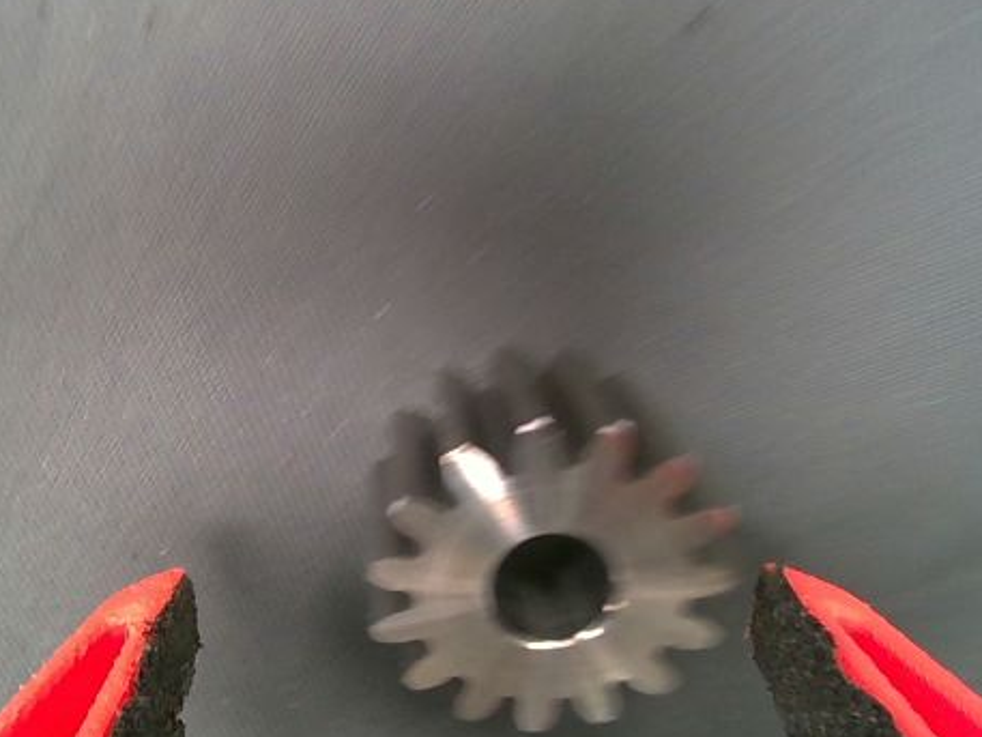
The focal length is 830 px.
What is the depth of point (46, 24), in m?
0.095
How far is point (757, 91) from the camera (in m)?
0.099
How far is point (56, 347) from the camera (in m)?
0.109
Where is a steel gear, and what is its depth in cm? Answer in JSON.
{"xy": [549, 572], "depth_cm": 10.3}
